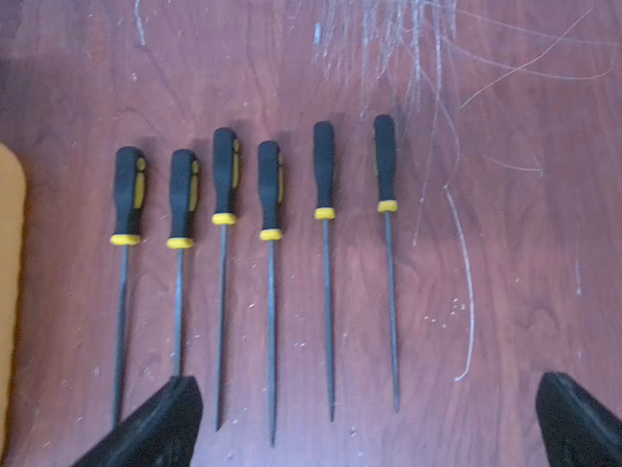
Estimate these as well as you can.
The distance from the camera to the point at (201, 212) is 10 inches.
Straight-line distance, the point at (248, 445) to the point at (499, 298): 7 inches.
In camera coordinates, the point at (499, 298) has a depth of 8 inches.
Of the point at (376, 139) and the point at (3, 233), the more remote from the camera is the point at (3, 233).
The z-distance from the camera to the point at (144, 62) is 11 inches.
The segment joining the point at (144, 62) and the point at (376, 139) has a length of 7 inches.
